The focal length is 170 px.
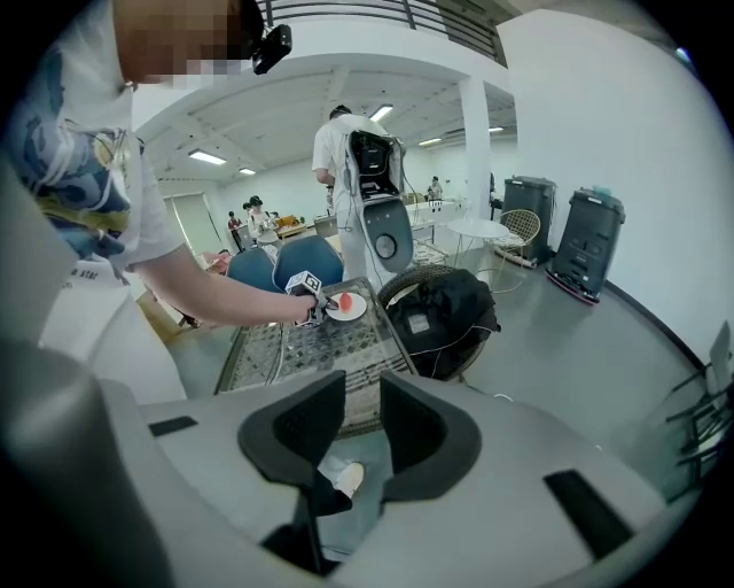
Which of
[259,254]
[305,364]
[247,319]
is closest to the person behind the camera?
[247,319]

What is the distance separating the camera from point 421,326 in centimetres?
74.7

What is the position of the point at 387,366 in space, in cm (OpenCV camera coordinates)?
(5.4, 22.0, 44.2)

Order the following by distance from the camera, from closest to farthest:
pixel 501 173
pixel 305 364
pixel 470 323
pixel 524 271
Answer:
pixel 305 364 → pixel 470 323 → pixel 524 271 → pixel 501 173

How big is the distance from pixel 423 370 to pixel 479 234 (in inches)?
41.54

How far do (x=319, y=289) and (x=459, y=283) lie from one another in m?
0.556

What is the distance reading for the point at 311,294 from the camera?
20.03 inches

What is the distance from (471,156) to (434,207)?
2279 mm

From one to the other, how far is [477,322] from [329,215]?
3.956 meters

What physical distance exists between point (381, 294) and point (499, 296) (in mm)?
1287

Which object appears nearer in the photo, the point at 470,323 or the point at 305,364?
the point at 305,364

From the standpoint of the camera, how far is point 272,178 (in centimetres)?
451.5

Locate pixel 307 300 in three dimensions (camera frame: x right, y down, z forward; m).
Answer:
(-0.173, 0.042, 0.488)

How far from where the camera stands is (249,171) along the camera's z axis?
12.900 feet

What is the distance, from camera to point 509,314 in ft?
4.046

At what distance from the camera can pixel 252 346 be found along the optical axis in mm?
588

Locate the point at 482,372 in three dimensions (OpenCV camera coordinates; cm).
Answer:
(74.1, 55.9, 92.6)

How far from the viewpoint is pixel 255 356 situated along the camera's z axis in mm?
540

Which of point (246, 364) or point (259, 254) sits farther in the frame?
point (259, 254)

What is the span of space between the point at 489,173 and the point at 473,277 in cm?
215.1

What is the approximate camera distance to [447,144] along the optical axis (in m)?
4.235

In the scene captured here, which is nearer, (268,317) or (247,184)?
(268,317)

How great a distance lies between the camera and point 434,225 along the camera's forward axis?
6.811 ft
